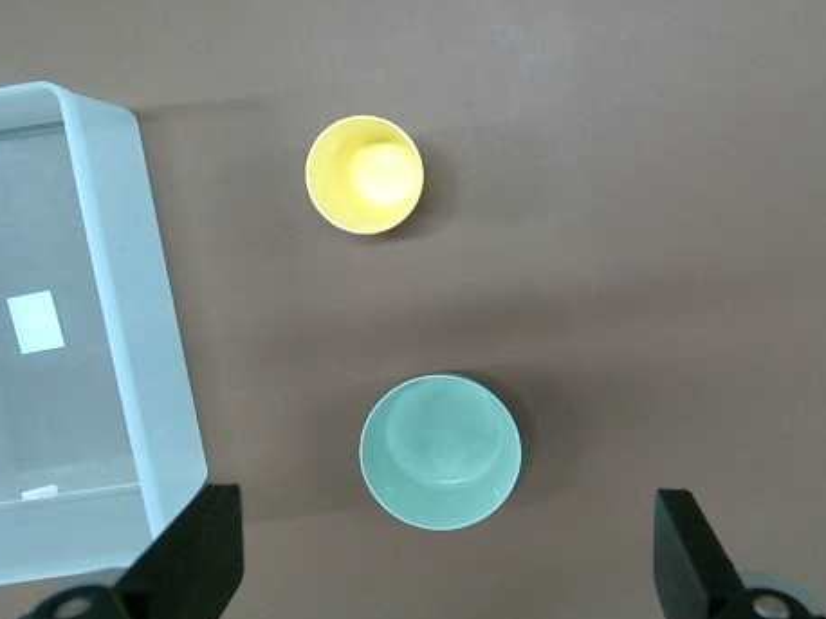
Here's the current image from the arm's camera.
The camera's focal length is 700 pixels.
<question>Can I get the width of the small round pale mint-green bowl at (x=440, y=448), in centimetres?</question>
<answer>12.3 cm.</answer>
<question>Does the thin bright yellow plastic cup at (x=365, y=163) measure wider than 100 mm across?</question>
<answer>No.</answer>
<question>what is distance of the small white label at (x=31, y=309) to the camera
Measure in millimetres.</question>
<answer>546 mm.</answer>
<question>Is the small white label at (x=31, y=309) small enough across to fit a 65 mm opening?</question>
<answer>Yes.</answer>
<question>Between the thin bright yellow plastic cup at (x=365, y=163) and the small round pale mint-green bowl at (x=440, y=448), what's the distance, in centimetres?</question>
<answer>23.4 cm.</answer>
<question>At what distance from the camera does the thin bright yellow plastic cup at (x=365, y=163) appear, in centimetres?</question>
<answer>53.0 cm.</answer>
